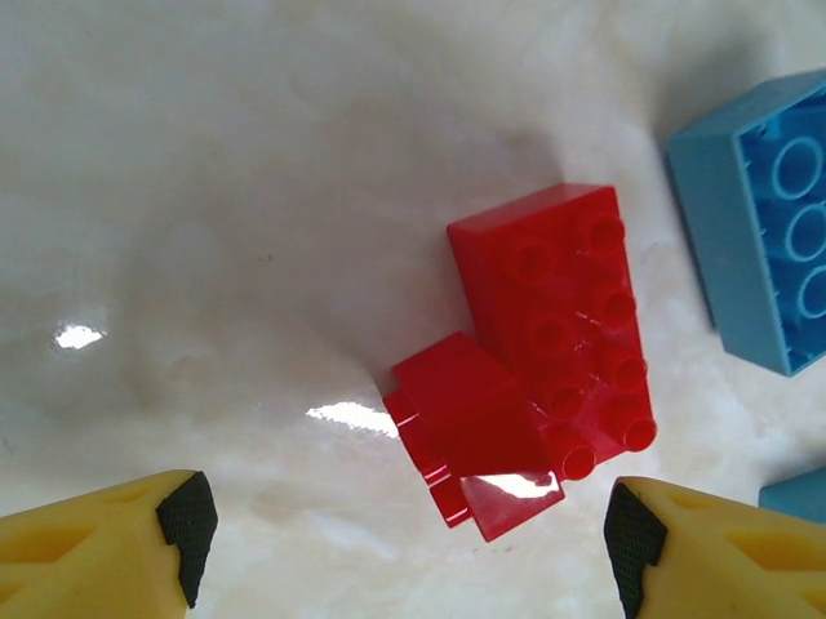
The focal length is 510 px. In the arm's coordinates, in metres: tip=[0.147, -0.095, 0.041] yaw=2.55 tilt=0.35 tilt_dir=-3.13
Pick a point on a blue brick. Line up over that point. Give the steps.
Blue brick: pixel (746, 164)
Where the gripper would land: (371, 422)
Offset right in the image ≈ 0.073 m
Offset up in the image ≈ 0.061 m
Image right, in the arm's axes = (cos(yaw), sin(yaw)) = (cos(2.55), sin(2.55)) = (-0.830, 0.558)
Image up, in the arm's axes = (-sin(yaw), cos(yaw)) = (-0.558, -0.830)
Move = offset right × image right + offset up × image up = 0.073 × (-0.830, 0.558) + 0.061 × (-0.558, -0.830) = (-0.095, -0.010) m
Target = tip + move = (0.147, -0.095) + (-0.095, -0.010) = (0.052, -0.105) m
Distance to move = √((-0.095)² + (-0.010)²) = 0.096 m
Lined up before the move (within 0.02 m)? 0.096 ≥ 0.02, so no
